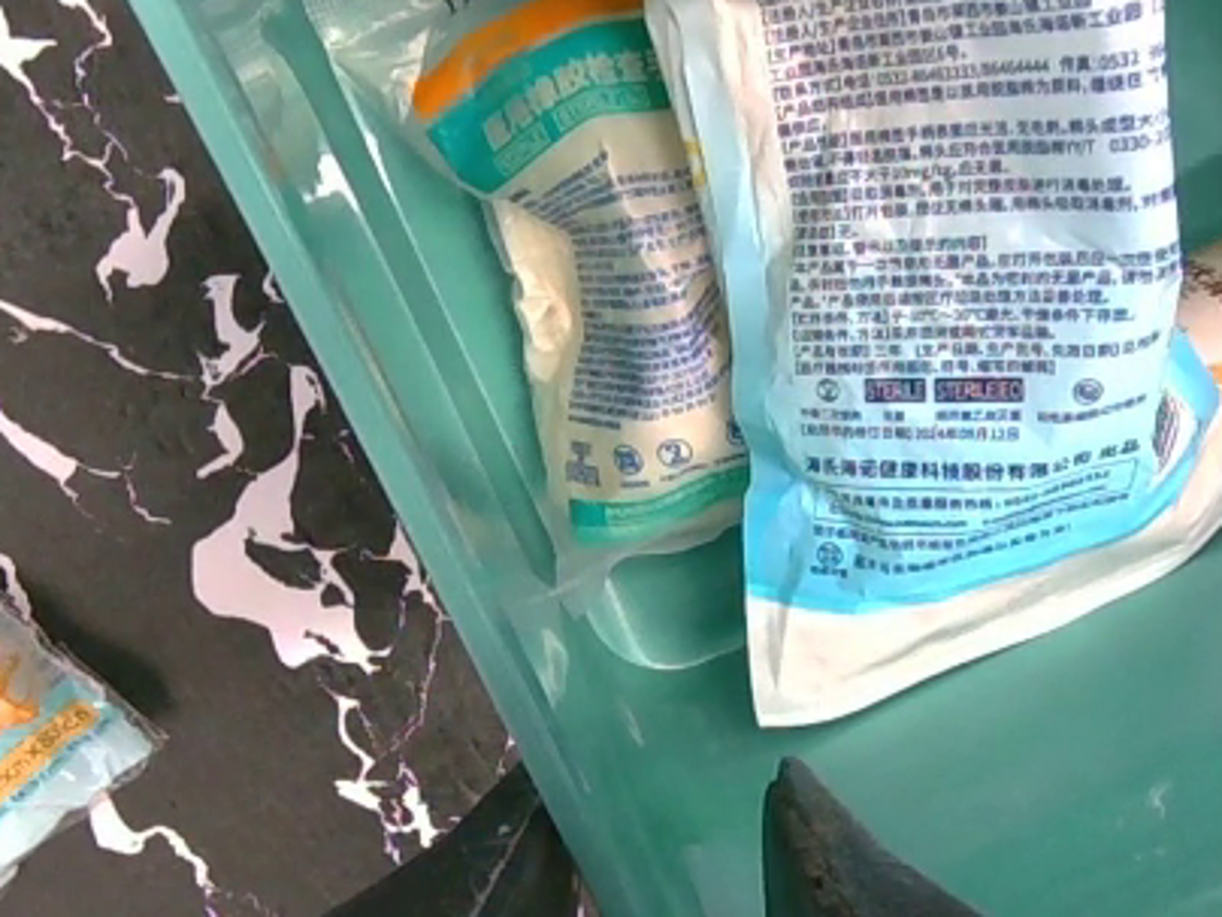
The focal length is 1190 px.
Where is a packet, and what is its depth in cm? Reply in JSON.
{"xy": [918, 71], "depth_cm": 14.1}
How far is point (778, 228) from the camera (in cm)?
16.0
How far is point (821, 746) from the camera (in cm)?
20.3
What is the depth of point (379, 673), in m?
0.232
